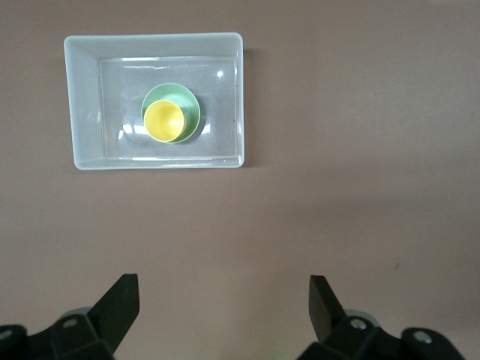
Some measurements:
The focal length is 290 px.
Input: For my lab report, what is the width of the yellow cup? Measure in cm.
Output: Approx. 7.5 centimetres
Input: From the camera, how far is the yellow cup? Measure in cm.
Output: Approx. 57.6 centimetres
